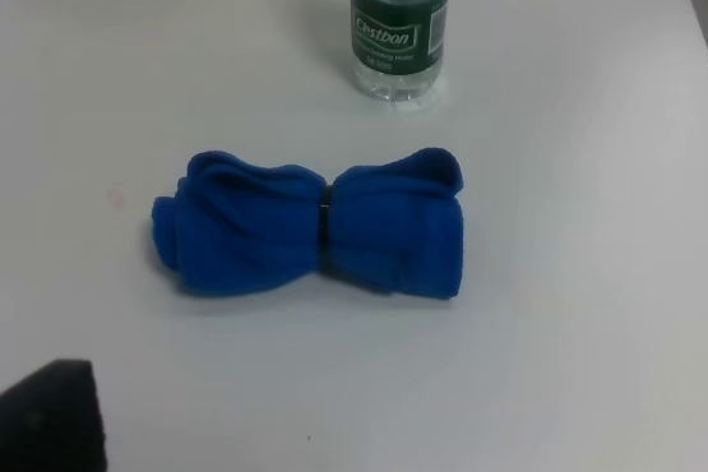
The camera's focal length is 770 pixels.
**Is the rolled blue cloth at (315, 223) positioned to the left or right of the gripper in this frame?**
left

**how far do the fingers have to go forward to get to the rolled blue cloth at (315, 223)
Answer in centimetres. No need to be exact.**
27 cm

